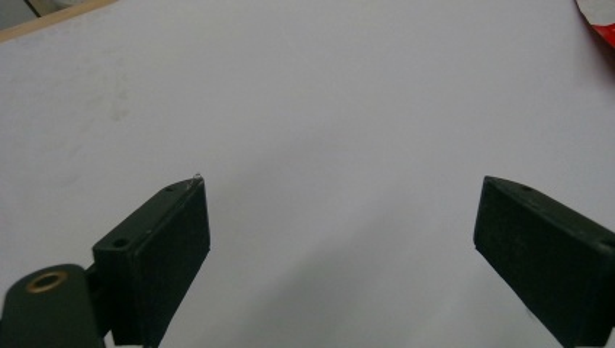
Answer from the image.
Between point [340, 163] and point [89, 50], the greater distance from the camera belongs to point [89, 50].
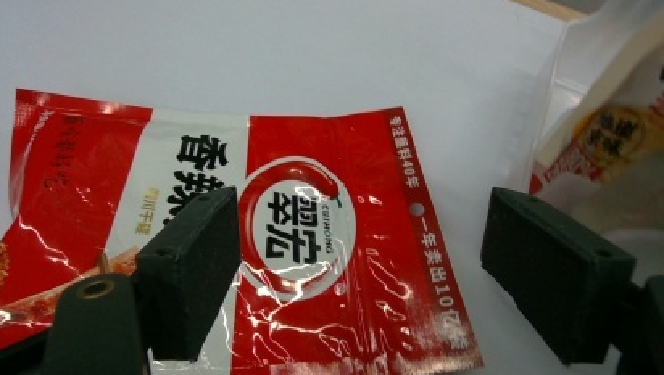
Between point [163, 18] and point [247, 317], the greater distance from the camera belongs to point [163, 18].
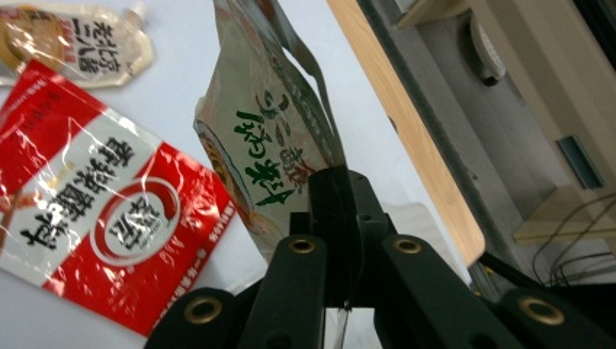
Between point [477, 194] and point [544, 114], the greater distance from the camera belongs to point [477, 194].
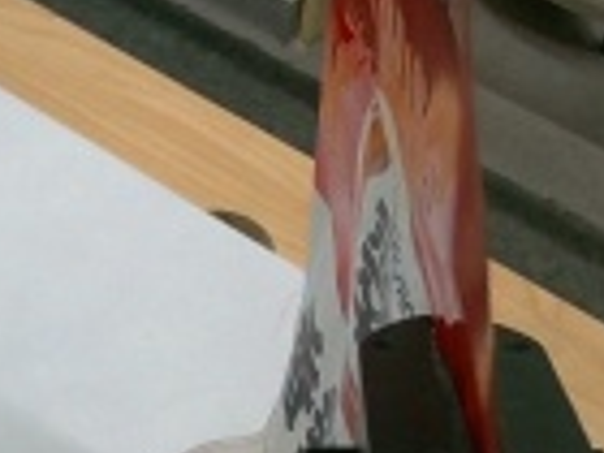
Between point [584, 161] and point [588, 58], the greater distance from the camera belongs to point [588, 58].
